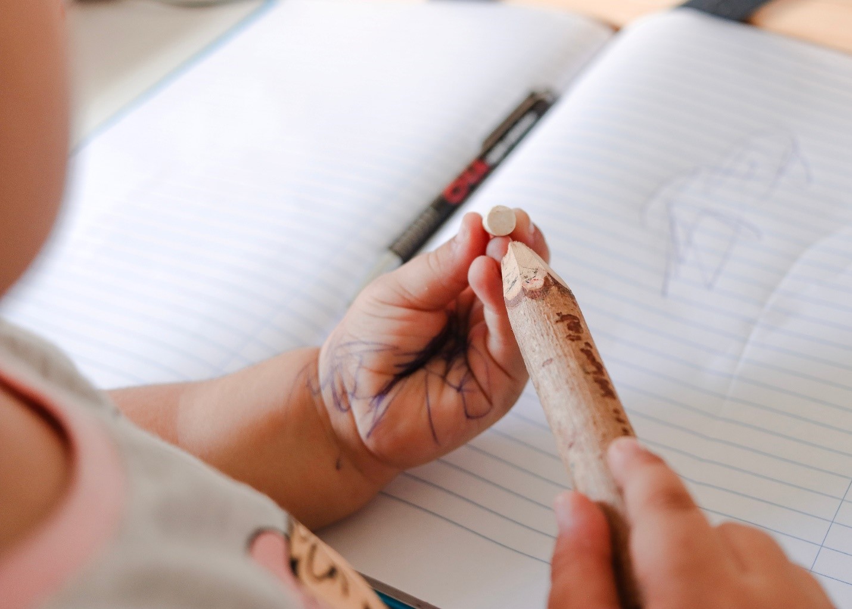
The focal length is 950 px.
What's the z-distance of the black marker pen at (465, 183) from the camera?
37.9 centimeters.

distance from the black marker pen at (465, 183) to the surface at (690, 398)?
13.4 centimeters.

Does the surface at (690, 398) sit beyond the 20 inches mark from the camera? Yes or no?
No.

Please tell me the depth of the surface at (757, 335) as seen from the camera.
29.9 centimeters.

